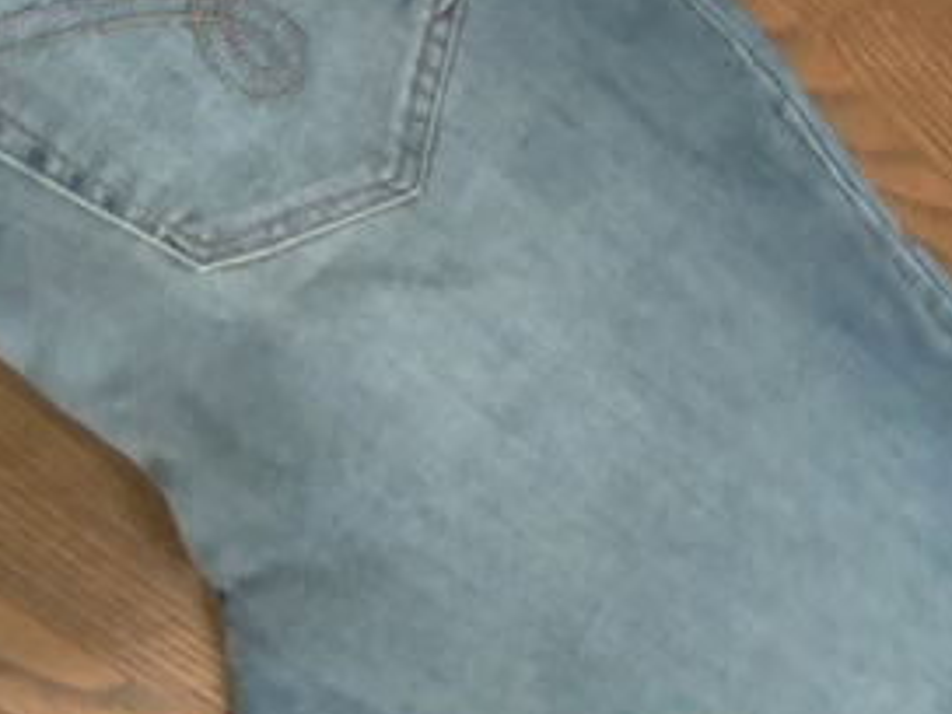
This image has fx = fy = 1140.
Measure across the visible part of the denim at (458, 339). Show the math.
True span ~ 23.9 cm
Opposite edges: (200, 566), (779, 59)
Span in the image = sqrt((779 - 200)**2 + (566 - 59)**2) = 770 px
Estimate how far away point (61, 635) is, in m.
0.302
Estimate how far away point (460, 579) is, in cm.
34.0
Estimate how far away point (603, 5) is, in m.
0.346
